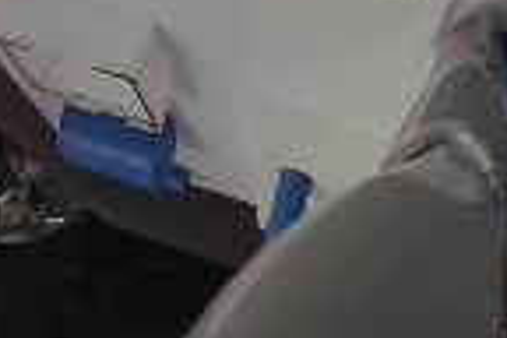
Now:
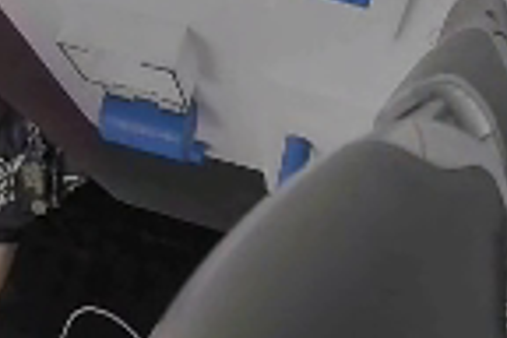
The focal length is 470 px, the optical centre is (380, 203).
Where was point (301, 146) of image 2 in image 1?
[298, 180]
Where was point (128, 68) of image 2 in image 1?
[83, 74]
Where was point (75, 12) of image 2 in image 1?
[19, 1]
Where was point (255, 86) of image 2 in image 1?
[242, 105]
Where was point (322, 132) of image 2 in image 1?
[324, 165]
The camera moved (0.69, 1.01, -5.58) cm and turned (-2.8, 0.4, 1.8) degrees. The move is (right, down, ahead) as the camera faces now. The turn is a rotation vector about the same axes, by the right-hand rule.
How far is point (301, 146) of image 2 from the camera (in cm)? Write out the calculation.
Match in image 1: (298, 180)
Lens distortion: too large to triangulate
Estimated depth ≈ 26.1 cm
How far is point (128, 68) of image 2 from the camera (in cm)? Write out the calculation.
Match in image 1: (83, 74)
Lens distortion: too large to triangulate
Estimated depth ≈ 21.5 cm
